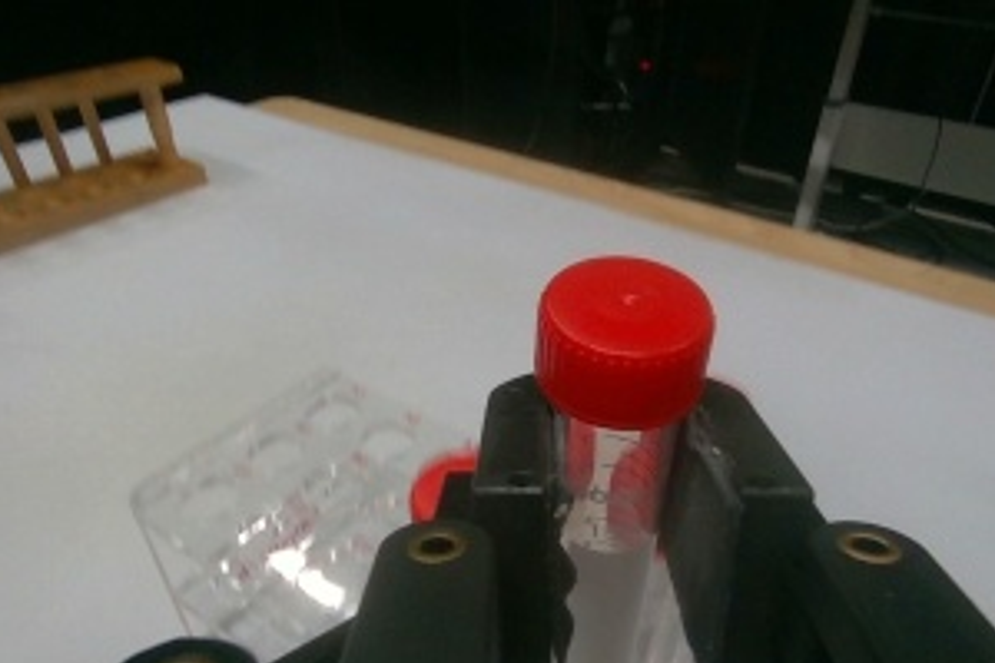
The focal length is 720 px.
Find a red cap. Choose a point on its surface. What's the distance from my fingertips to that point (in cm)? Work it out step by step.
Where the fingertips would meet: at (596, 438), depth ~ 11.2 cm
Red cap: at (625, 323), depth ~ 8.2 cm
Ahead = object depth - fingertip depth = 8.2 - 11.2 = -3.0 cm
Right of the fingertips ~ 0.1 cm
Down from the fingertips ~ -1.5 cm
Straight-line distance = sqrt(ahead**2 + right**2 + down**2) = sqrt((-3.0)**2 + 0.1**2 + (-1.5)**2) = 3.4 cm
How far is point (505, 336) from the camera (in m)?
0.402
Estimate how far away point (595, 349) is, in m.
0.079
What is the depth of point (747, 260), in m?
0.482
